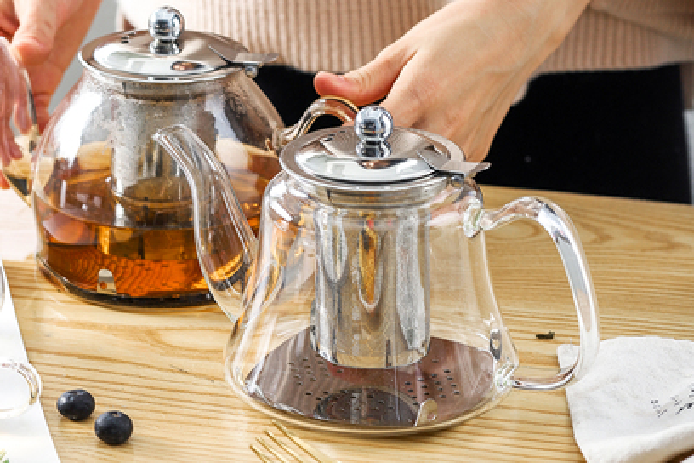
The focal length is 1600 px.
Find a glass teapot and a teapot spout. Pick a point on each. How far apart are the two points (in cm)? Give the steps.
Glass teapot: at (368, 281), depth: about 76.7 cm
Teapot spout: at (215, 218), depth: about 84.3 cm
Gap in the image plane: about 8.1 cm
Depth gap = 84.3 - 76.7 = 7.6 cm
Total distance = sqrt(gap in the image plane^2 + depth gap^2) = sqrt(8.1^2 + 7.6^2) = 11.1 cm
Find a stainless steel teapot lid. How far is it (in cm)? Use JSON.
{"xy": [375, 155], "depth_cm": 76.1}
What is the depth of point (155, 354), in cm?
85.6
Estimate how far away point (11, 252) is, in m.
0.98
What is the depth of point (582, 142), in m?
1.21
